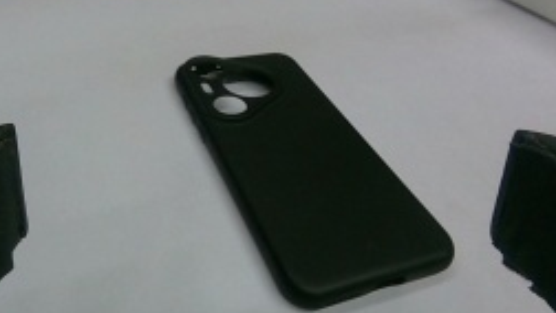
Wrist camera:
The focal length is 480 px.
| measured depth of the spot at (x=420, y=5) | 16.5 in |
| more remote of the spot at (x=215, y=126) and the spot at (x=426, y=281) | the spot at (x=215, y=126) |
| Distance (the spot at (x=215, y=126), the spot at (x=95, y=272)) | 3.6 in |
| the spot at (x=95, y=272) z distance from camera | 6.9 in |
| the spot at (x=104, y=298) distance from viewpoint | 6.7 in |
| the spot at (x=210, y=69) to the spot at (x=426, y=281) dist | 6.2 in |
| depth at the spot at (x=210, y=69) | 10.9 in |
